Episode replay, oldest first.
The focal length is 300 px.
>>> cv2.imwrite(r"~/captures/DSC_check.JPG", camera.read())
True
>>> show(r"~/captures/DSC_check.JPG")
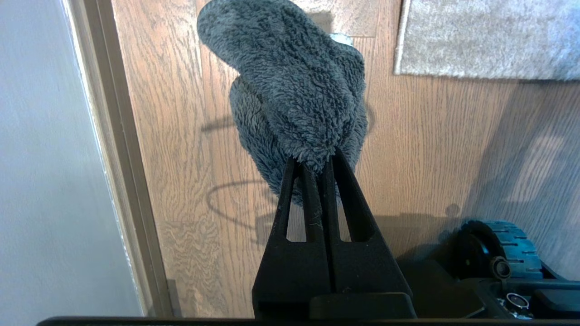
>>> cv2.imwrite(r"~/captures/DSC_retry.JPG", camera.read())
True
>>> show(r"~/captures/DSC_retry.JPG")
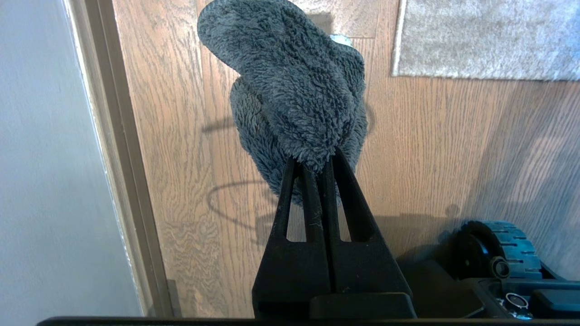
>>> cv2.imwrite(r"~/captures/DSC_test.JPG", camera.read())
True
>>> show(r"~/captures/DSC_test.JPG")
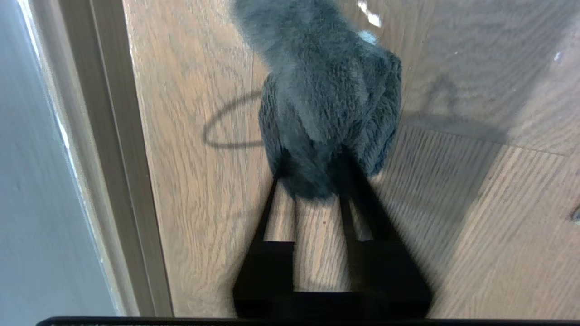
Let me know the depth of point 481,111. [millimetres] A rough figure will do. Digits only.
217
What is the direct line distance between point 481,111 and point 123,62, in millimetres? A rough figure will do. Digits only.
292
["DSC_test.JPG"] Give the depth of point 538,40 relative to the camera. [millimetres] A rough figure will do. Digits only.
187
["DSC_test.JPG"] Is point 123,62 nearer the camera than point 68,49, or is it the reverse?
point 68,49
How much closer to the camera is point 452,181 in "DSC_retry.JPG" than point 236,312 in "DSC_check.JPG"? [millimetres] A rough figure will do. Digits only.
130
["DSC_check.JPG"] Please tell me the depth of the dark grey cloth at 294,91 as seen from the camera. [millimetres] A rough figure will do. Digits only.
117
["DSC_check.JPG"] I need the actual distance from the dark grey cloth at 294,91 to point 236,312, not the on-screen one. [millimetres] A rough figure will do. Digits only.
642
